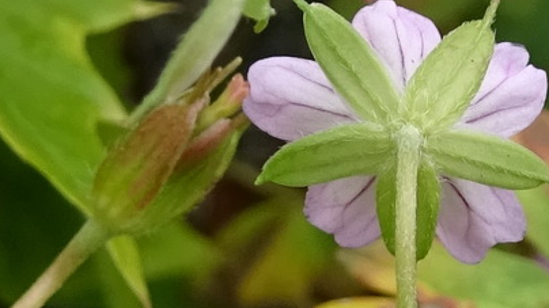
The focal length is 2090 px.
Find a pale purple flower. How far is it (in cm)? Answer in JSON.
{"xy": [401, 52], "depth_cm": 9.3}
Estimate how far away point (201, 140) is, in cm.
9.9
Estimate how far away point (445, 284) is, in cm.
12.2
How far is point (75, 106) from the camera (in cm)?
11.9
